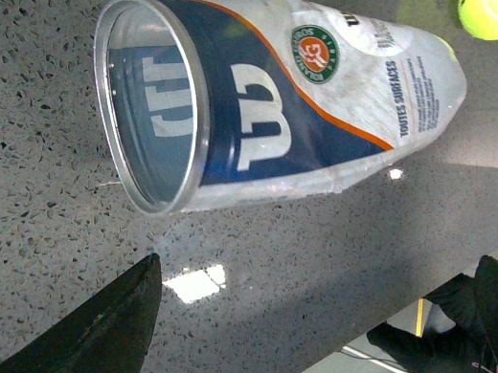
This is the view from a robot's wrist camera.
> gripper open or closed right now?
It's open.
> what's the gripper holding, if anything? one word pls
Nothing
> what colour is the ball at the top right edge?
The ball is yellow-green.
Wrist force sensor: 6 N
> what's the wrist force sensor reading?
The wrist force sensor reads 6 N.
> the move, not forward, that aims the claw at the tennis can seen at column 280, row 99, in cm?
0.9 centimetres to the left, 3.1 centimetres up
